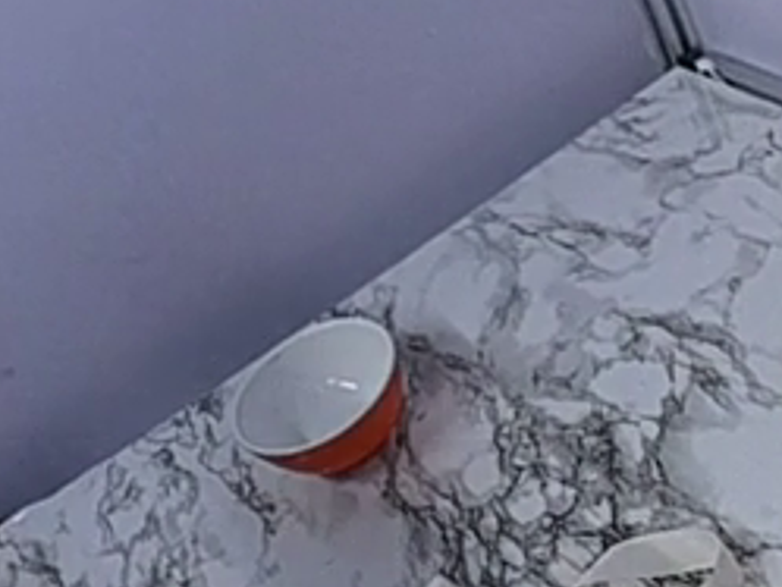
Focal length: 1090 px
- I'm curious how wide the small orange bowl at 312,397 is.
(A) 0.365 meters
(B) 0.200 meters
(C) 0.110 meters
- C
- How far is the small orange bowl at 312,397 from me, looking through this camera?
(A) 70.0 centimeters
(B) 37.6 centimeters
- A
